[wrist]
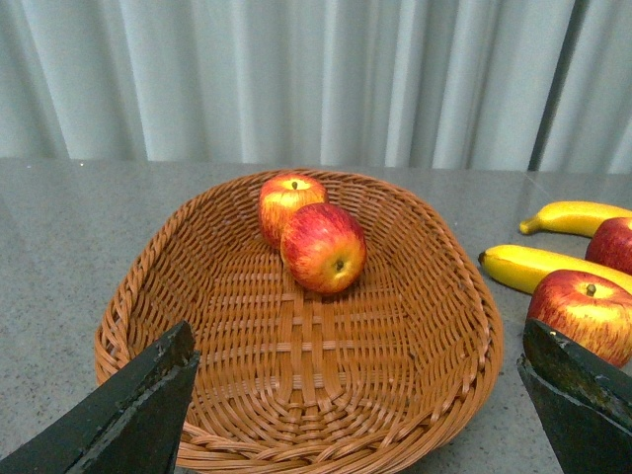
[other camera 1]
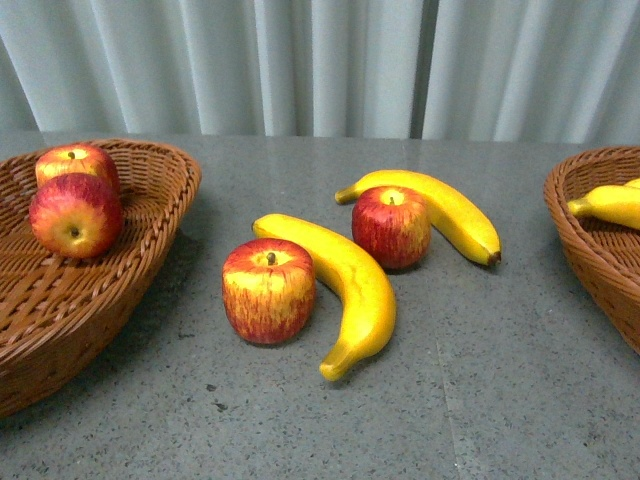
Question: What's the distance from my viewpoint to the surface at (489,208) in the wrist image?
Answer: 51.7 cm.

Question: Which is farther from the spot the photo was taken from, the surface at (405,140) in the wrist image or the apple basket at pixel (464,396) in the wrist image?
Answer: The surface at (405,140) in the wrist image.

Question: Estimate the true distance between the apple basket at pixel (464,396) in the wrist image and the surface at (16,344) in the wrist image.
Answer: About 31.8 cm apart.

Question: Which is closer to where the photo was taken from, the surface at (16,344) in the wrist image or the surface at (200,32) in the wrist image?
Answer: Closer: the surface at (16,344) in the wrist image

